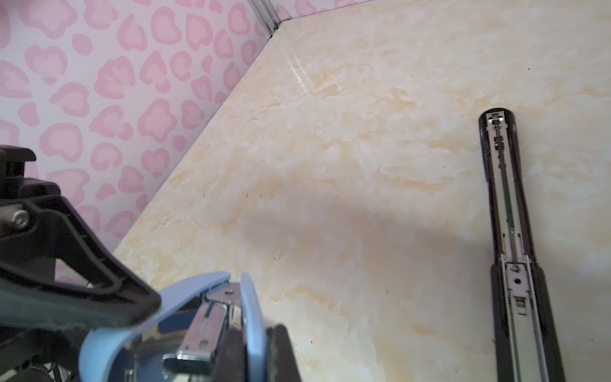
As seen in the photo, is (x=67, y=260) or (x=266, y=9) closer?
(x=67, y=260)

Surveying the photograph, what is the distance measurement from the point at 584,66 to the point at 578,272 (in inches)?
7.85

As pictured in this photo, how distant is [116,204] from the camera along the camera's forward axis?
0.63 meters

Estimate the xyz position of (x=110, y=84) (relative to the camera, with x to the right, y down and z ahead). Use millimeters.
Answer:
(-380, -194, 577)

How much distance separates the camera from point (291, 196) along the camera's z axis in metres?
0.43

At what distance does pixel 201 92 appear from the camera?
28.55 inches

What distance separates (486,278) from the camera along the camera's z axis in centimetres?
29.2

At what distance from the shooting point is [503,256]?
26.8 centimetres

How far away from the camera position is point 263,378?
83 mm

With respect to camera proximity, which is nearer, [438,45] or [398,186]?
[398,186]

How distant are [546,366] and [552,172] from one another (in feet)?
0.50

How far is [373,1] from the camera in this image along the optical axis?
24.04 inches

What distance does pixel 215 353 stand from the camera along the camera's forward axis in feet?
0.31

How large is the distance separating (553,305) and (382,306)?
4.55 inches

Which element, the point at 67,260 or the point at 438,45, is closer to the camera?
the point at 67,260

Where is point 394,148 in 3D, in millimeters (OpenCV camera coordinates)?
(100, -48, 403)

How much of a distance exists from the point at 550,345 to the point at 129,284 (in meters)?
0.25

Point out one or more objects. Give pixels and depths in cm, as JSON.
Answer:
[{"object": "long black stapler", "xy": [513, 271], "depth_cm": 26.2}, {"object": "metal magazine", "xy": [208, 322], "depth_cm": 10.7}]
